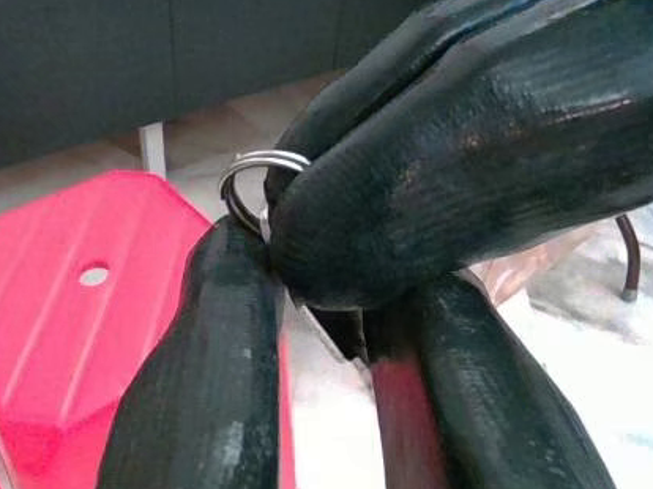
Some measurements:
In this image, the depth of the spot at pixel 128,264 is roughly 0.609 metres.
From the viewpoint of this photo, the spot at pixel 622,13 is 0.065 metres away.
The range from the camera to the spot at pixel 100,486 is 0.062 metres.
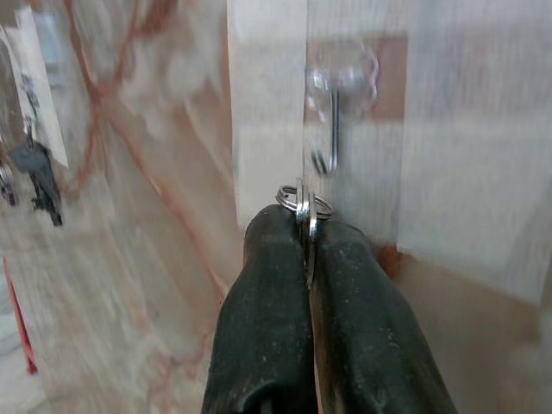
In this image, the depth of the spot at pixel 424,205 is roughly 0.090 metres.
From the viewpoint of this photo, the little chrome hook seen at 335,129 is 0.102 metres away.
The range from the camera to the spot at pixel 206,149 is 0.147 metres.
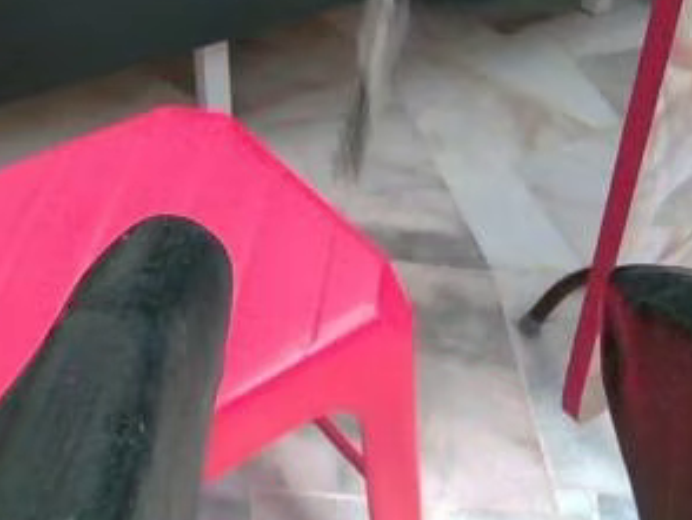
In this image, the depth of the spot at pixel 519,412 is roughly 1.070 metres.
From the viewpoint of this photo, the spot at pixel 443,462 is 1.021 metres away.
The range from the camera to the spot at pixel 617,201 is 0.623 metres.
